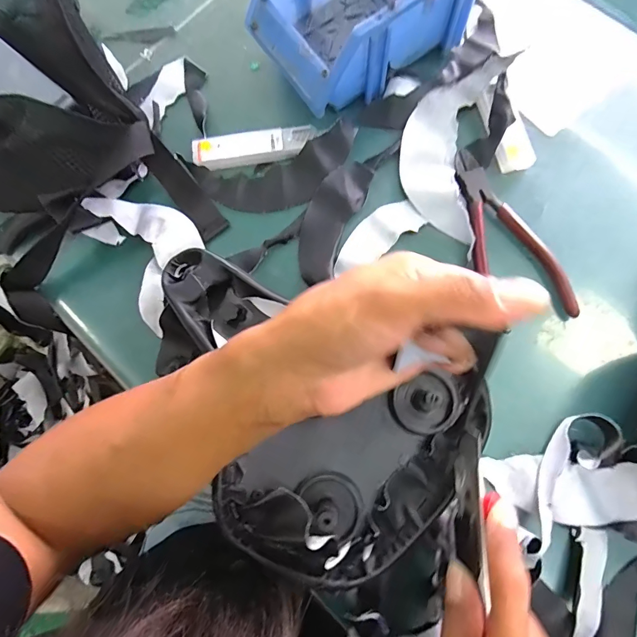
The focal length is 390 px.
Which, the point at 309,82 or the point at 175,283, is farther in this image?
the point at 309,82

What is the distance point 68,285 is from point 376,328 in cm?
30.1

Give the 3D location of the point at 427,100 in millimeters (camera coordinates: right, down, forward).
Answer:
(95, -190, 342)

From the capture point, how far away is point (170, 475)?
0.216 metres

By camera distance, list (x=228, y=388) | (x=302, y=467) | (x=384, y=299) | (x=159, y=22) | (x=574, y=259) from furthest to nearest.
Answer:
(x=159, y=22), (x=574, y=259), (x=302, y=467), (x=228, y=388), (x=384, y=299)

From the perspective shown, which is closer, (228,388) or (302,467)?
(228,388)

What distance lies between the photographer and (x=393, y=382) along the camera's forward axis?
0.203 meters

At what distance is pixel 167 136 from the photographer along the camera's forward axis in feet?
1.160

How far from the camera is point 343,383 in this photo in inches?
6.93

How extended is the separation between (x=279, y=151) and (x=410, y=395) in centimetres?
23.2

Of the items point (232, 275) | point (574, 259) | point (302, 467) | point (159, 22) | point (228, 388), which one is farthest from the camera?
point (159, 22)

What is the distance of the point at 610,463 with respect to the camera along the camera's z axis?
270 mm

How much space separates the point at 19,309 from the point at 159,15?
31.6cm

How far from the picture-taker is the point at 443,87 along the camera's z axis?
34.0cm

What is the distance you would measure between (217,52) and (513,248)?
0.332 m

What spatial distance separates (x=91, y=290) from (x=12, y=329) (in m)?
0.102

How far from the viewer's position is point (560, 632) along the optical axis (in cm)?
25.3

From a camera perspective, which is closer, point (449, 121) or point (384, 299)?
point (384, 299)

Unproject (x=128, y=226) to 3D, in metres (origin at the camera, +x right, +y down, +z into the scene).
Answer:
(-0.162, -0.078, 0.335)

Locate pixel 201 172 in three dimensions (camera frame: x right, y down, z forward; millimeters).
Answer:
(-101, -126, 340)

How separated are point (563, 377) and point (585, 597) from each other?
0.479ft

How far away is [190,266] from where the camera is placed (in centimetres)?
29.0

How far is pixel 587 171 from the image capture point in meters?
0.334
